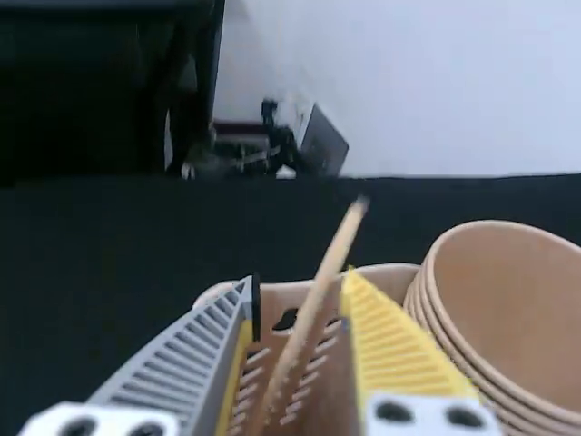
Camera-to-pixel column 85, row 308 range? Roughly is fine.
30 centimeters

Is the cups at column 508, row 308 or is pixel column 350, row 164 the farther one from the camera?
pixel column 350, row 164

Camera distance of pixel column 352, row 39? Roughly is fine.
125 centimeters

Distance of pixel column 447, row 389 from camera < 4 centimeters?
nope

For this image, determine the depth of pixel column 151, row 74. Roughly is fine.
59 centimeters

